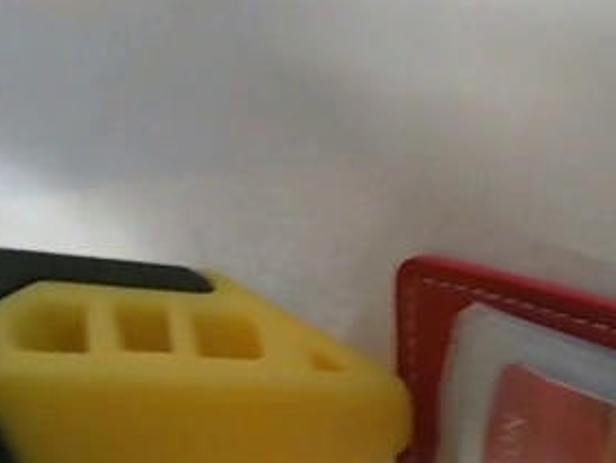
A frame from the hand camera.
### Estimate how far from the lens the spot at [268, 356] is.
The camera is separated from the spot at [268, 356] by 0.128 meters.

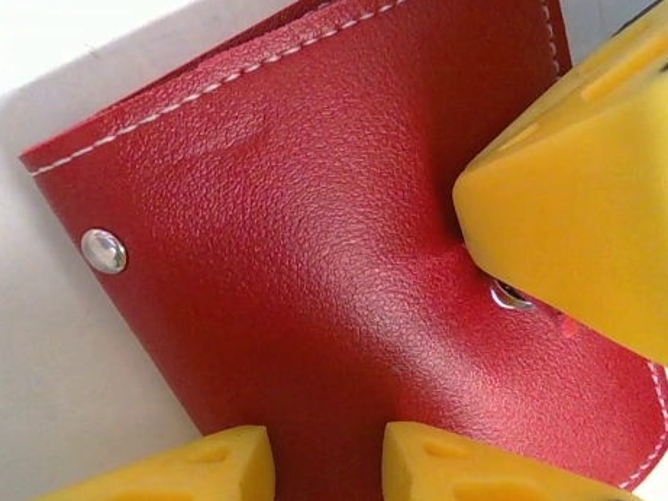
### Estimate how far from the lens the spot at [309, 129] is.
The camera is separated from the spot at [309, 129] by 0.080 meters.

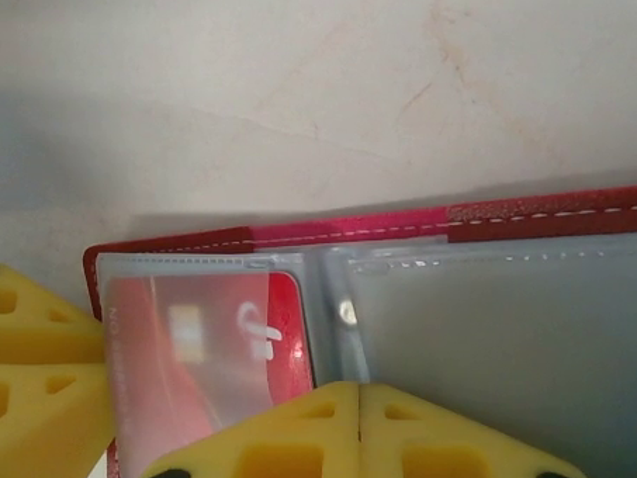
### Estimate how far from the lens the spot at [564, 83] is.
The camera is separated from the spot at [564, 83] by 0.072 meters.

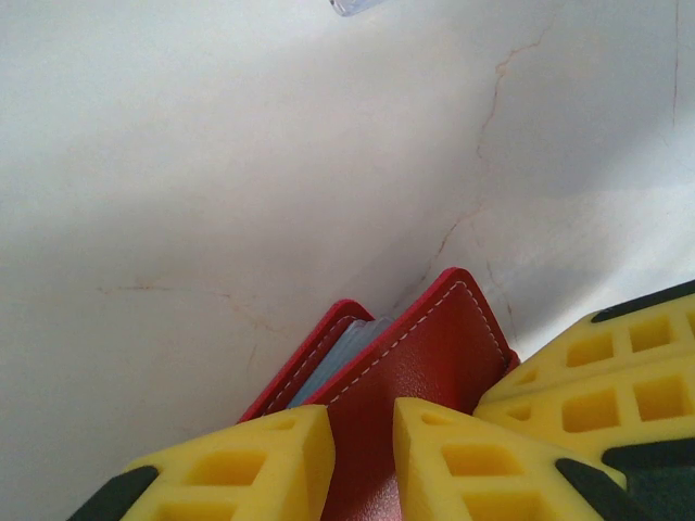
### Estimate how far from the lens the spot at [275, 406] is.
The camera is separated from the spot at [275, 406] by 0.099 meters.

